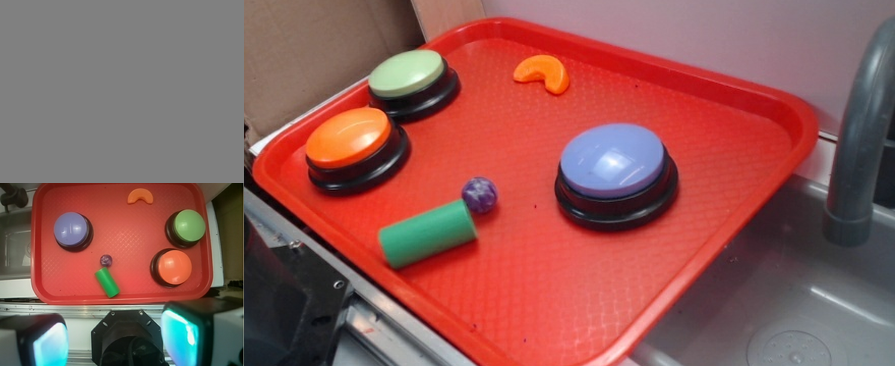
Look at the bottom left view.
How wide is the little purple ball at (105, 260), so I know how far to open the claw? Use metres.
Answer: 0.026 m
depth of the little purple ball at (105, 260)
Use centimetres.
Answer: 26.3 cm
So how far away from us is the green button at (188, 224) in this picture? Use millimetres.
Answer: 259 mm
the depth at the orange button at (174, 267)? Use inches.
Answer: 10.0 in
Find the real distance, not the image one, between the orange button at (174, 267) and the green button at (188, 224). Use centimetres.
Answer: 9.8 cm
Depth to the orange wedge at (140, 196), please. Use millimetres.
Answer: 287 mm
